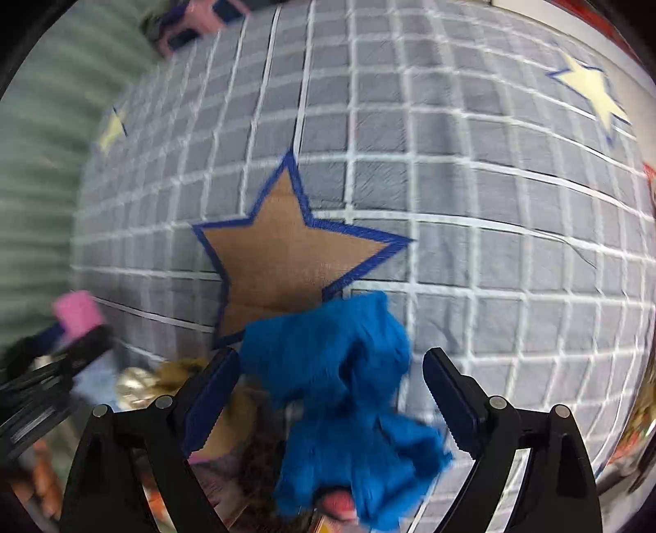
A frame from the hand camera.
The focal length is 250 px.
The range from the camera to the spot at pixel column 162, row 108 is 19.5 cm.
Between the spot at pixel column 522, row 252 and the spot at pixel column 146, row 356, the lens is nearest to the spot at pixel column 522, row 252.
In this image, the depth of the spot at pixel column 131, row 406 is roughly 14.4 cm.
The range from the camera to the spot at pixel column 424, row 403 is 13.9 cm.
The vector from the spot at pixel column 407, row 105 to the spot at pixel column 326, row 135 has a length of 6.1 cm.
The spot at pixel column 326, row 135 has a depth from the camera of 15.2 cm.
